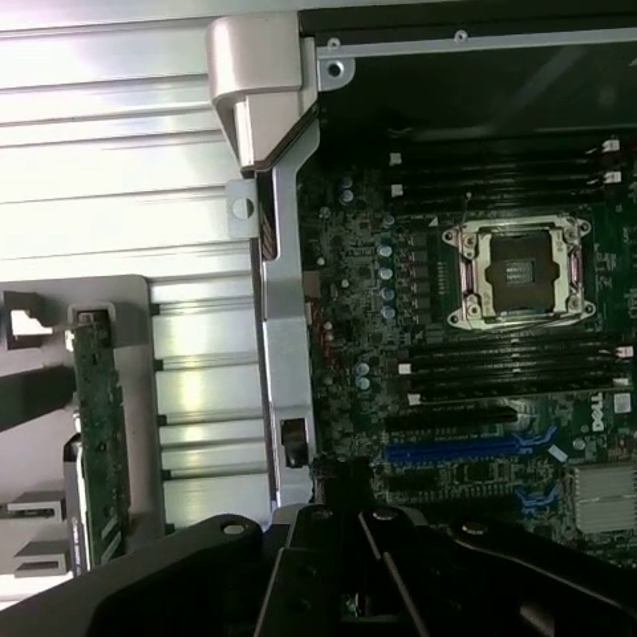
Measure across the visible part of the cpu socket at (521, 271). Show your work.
Physical span ~ 8.4 cm
Edges: (459, 275), (582, 269)
Span in pixels = sqrt((582 - 459)**2 + (275 - 269)**2) = 123 px
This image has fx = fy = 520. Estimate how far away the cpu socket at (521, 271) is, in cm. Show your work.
Distance from the camera = focal length * physical span / span in pixels = 520 * 8.4 / 123 = 35.5 cm
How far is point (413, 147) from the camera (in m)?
0.342
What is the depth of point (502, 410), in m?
0.351
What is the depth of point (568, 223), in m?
0.350
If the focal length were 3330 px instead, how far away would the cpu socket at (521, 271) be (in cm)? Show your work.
Distance from the camera = focal length * physical span / span in pixels = 3330 * 8.4 / 123 = 227.4 cm
